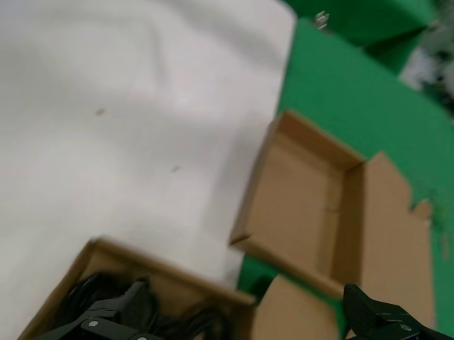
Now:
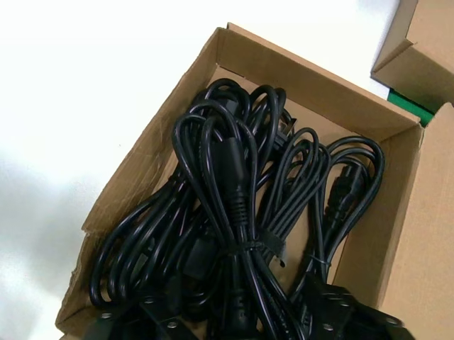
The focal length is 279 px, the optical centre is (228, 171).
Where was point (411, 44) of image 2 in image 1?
[247, 237]
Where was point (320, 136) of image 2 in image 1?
[184, 309]
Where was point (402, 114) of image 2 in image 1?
[240, 298]
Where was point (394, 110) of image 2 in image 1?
[235, 298]
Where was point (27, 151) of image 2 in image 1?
out of view
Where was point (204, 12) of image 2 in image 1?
[85, 200]
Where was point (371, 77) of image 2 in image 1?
[228, 246]
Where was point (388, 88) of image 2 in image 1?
[244, 252]
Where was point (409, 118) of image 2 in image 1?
[247, 300]
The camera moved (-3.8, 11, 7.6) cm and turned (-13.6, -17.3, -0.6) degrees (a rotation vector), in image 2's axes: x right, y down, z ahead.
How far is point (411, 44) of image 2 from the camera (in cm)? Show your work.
Match in image 1: (247, 237)
Lens distortion: small
With the camera's turn undone = (247, 237) rotated by (13.6, 17.3, 0.6) degrees = (334, 172)
Parallax in y = 172 − 44 = 128 px
Pixels from centre = 172 − 171 = 1 px
Depth = (focal length × move down − pixels from centre × move ahead) / parallax = (279 × 11 − 1 × 7.6) / 128 = (3069 − 7.6) / 128 = 3061.4 / 128 = 23.9 cm
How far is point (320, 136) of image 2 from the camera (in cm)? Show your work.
Match in image 1: (184, 309)
Lens distortion: small
With the camera's turn undone = (184, 309) rotated by (13.6, 17.3, 0.6) degrees = (268, 233)
Parallax in y = 233 − 136 = 97 px
Pixels from centre = 233 − 171 = 62 px
Depth = (focal length × move down − pixels from centre × move ahead) / parallax = (279 × 11 − 62 × 7.6) / 97 = (3069 − 471.2) / 97 = 2597.8 / 97 = 26.8 cm
